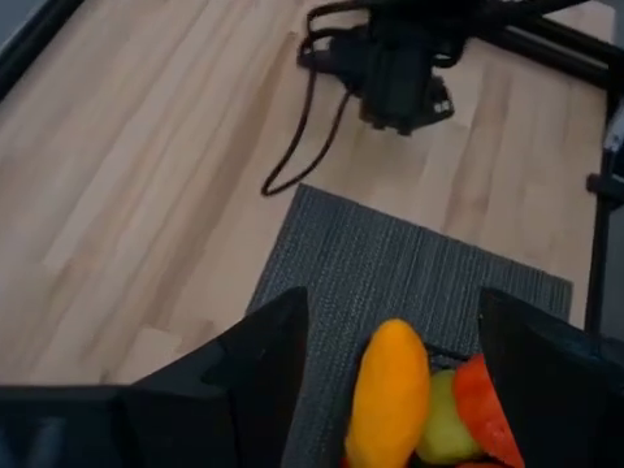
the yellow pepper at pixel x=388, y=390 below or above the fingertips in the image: Below.
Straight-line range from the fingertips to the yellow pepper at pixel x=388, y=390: 197 mm.
